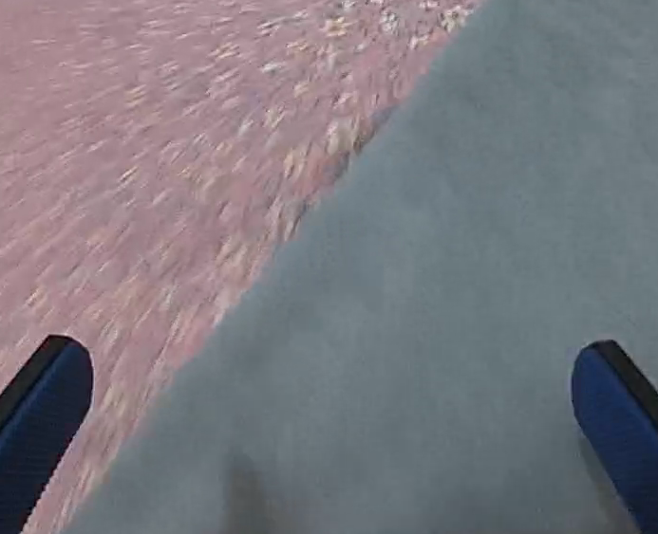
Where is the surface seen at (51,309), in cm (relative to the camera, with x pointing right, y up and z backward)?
(-12.2, -2.2, -23.8)

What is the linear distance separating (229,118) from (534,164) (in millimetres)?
131

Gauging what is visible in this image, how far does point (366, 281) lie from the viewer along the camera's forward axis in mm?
191

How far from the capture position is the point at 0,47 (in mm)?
367

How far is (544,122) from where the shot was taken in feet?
0.613

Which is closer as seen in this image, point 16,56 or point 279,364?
point 279,364

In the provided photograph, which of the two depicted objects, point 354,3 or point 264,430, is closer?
point 264,430

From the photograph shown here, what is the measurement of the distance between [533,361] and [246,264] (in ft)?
0.348

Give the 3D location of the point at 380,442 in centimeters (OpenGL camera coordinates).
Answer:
(1.5, -5.3, -16.9)

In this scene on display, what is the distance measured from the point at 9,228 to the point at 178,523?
7.17 inches

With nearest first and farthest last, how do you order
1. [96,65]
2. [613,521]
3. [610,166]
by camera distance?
[613,521] < [610,166] < [96,65]

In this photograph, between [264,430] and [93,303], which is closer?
[264,430]

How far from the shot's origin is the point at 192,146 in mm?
244

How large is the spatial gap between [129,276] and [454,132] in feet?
0.459

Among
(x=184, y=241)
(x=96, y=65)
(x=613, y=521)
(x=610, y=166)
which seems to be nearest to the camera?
(x=613, y=521)

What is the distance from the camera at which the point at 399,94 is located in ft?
0.703

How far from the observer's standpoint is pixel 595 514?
0.138 meters

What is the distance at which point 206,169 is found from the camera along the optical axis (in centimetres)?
23.6

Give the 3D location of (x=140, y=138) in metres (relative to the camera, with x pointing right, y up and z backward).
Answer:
(-0.090, 0.059, -0.259)

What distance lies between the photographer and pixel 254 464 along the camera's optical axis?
0.180 m

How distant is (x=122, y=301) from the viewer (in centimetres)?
22.6

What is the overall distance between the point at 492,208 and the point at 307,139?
0.079m

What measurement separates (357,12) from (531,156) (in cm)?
10.9
